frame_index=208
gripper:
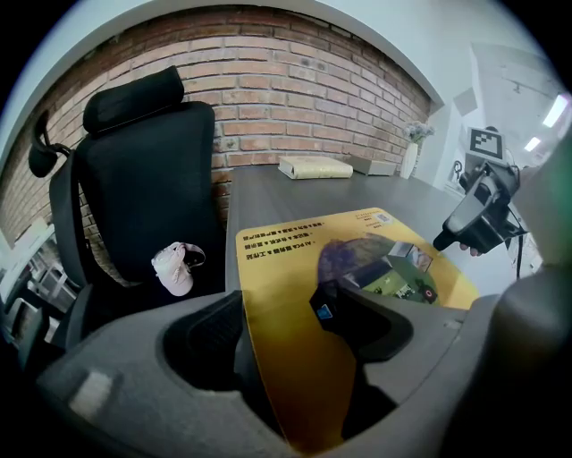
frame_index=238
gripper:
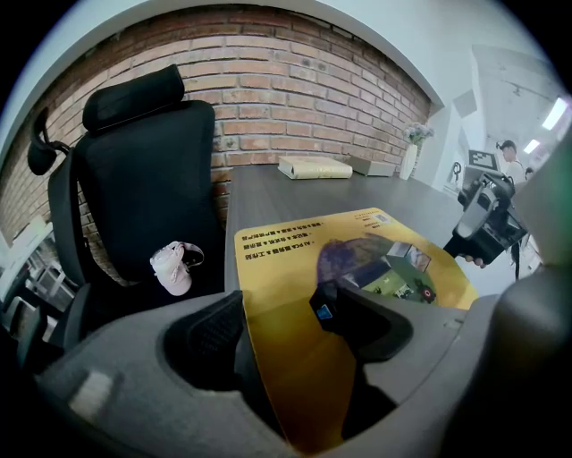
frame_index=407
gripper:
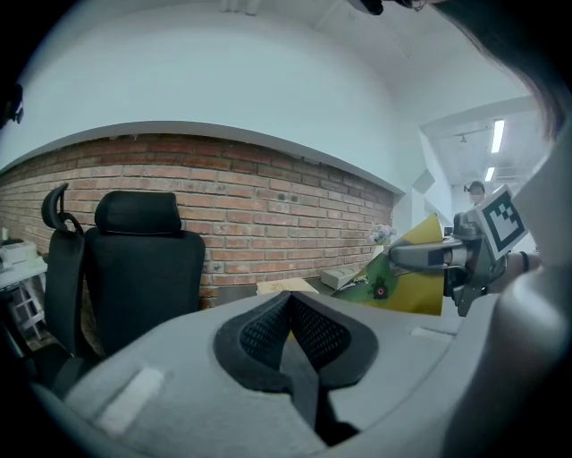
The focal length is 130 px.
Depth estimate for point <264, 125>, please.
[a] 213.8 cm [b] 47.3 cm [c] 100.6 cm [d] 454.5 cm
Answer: b
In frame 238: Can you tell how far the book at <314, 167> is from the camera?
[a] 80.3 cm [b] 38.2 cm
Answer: b
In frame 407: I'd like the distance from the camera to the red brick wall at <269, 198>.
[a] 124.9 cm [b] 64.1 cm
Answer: b
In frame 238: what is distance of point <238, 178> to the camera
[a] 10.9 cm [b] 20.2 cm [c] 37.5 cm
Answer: c
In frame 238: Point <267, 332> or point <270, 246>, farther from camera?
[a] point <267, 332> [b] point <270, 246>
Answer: b
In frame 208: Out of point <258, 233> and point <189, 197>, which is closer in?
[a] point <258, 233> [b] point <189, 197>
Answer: a
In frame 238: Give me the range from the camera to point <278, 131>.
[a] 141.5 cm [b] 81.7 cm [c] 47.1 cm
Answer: c
